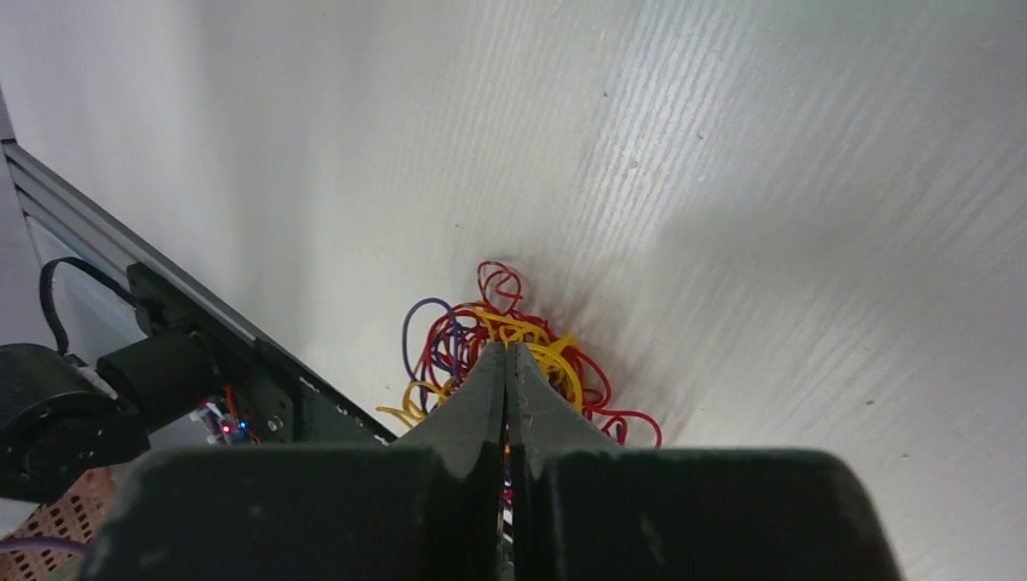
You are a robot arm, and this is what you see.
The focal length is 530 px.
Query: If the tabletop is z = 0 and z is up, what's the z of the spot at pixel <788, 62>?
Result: approximately 0.0 centimetres
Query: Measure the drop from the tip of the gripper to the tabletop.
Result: approximately 6.5 centimetres
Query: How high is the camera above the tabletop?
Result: approximately 17.3 centimetres
